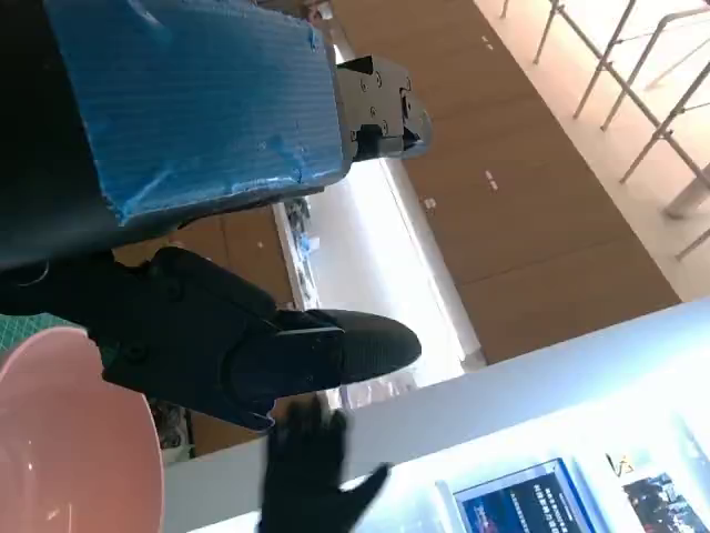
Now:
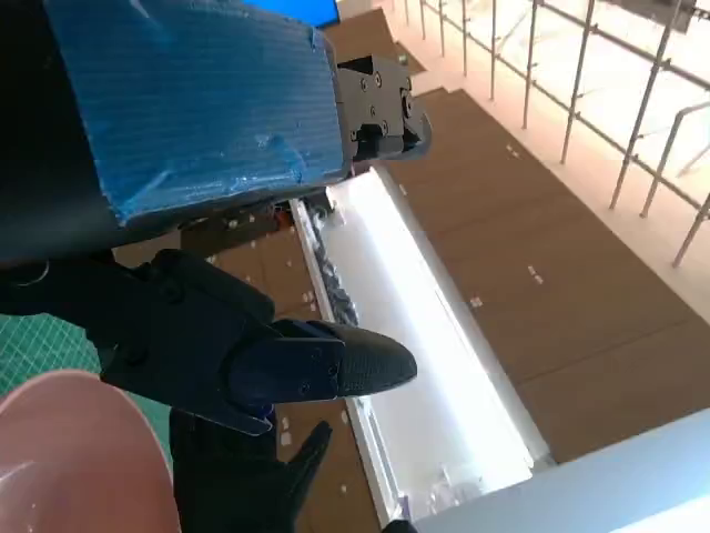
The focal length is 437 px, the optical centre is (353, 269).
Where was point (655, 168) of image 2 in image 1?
[625, 78]
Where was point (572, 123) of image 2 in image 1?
[554, 18]
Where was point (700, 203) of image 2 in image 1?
[659, 121]
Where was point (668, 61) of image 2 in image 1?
out of view
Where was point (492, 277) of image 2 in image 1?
[448, 179]
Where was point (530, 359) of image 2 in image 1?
[475, 264]
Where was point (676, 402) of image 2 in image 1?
[597, 311]
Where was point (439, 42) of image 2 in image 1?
out of view
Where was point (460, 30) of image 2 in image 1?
out of view
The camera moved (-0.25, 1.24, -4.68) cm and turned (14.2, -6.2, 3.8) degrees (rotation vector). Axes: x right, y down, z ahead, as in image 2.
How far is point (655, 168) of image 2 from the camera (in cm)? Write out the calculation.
In image 1: (625, 78)
Lens distortion: small
Corrected for the turn = (625, 78) rotated by (-14.2, 6.2, -3.8) degrees = (660, 169)
Shift in x = 660 − 655 = 5 px, too small to triangulate
Depth by eye ≈ 242.0 cm
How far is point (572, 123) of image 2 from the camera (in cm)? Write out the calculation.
In image 1: (554, 18)
Lens distortion: small
Corrected for the turn = (554, 18) rotated by (-14.2, 6.2, -3.8) degrees = (576, 125)
Shift in x = 576 − 572 = 4 px, too small to triangulate
Depth by eye ≈ 290.8 cm
